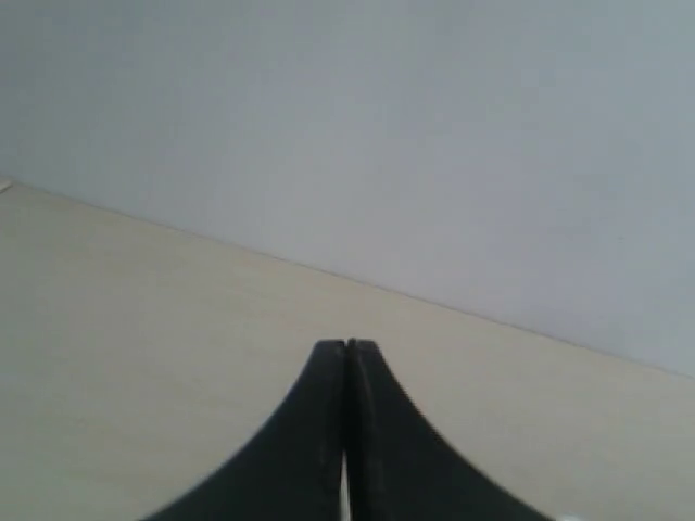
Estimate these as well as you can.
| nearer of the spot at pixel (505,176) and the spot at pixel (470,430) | spot at pixel (470,430) |
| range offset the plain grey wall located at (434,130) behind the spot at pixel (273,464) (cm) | 52.8 |
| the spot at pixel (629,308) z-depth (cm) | 69.6 |
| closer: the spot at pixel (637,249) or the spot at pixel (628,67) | spot at pixel (628,67) |
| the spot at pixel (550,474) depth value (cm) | 48.5 |
